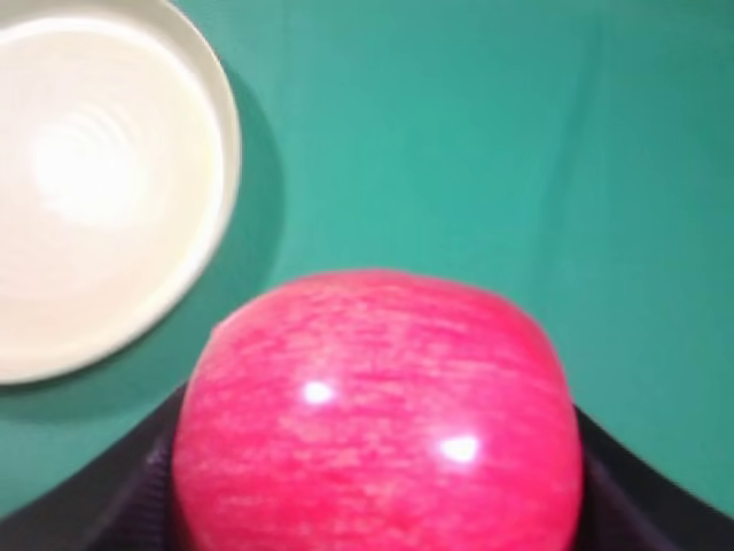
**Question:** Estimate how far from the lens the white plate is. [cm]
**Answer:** 24.8 cm.

